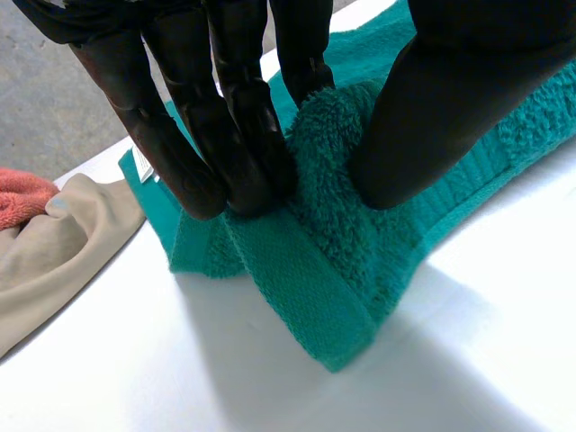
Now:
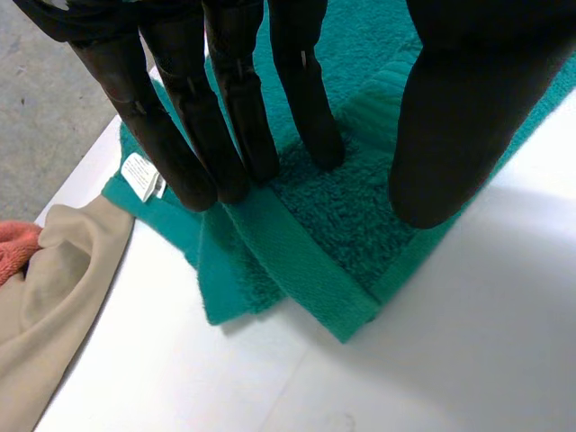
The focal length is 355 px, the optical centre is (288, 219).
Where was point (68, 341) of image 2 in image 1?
[26, 321]
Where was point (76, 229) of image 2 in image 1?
[86, 207]
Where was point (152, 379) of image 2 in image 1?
[87, 407]
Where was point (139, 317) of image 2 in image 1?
[105, 327]
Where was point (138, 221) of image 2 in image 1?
[146, 222]
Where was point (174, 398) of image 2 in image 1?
out of view
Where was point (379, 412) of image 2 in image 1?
out of view
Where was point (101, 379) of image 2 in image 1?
[38, 379]
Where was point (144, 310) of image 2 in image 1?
[113, 321]
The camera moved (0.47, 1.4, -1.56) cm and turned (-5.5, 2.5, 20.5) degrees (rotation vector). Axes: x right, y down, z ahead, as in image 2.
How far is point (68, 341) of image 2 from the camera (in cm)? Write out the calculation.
In image 1: (26, 321)
Lens distortion: small
Without the rotation = (26, 321) rotated by (5.5, -2.5, -20.5) degrees = (58, 375)
Parallax in y = 375 − 341 = 34 px
Pixels from centre = 375 − 219 = 156 px
Depth = (focal length × move down − pixels from centre × move ahead) ÷ parallax = (355 × 1.4 − 156 × (-1.56)) ÷ 34 = (497 − (-243.36)) ÷ 34 = 740.36 ÷ 34 = 21.8 cm
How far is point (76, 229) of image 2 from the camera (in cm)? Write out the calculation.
In image 1: (86, 207)
Lens distortion: small
Without the rotation = (86, 207) rotated by (5.5, -2.5, -20.5) degrees = (68, 249)
Parallax in y = 249 − 229 = 20 px
Pixels from centre = 249 − 219 = 30 px
Depth = (focal length × move down − pixels from centre × move ahead) ÷ parallax = (355 × 1.4 − 30 × (-1.56)) ÷ 20 = (497 − (-46.8)) ÷ 20 = 543.8 ÷ 20 = 27.2 cm
